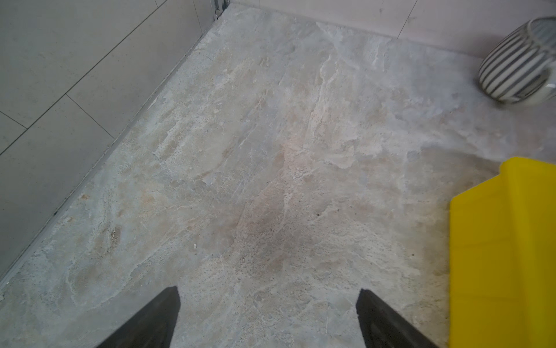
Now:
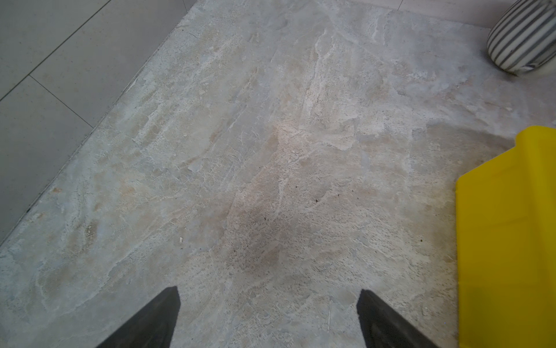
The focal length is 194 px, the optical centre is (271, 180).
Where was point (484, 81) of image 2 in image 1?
[475, 108]
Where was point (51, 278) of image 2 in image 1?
[79, 276]
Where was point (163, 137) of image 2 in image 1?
[180, 151]
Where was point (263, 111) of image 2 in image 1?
[271, 130]
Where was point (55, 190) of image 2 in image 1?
[83, 196]
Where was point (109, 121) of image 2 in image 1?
[132, 135]
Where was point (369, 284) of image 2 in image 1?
hidden
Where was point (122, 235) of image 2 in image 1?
[143, 240]
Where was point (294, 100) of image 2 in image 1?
[300, 120]
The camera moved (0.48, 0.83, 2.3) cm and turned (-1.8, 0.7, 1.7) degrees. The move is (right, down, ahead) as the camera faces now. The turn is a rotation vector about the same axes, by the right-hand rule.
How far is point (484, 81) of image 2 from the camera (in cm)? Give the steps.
Same point in image 1: (475, 108)
Lens distortion: small, but non-square pixels can throw off triangulation
Depth by eye ≈ 27.3 cm
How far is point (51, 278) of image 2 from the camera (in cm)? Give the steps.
Same point in image 1: (79, 276)
Lens distortion: small, but non-square pixels can throw off triangulation
Depth by eye ≈ 18.1 cm
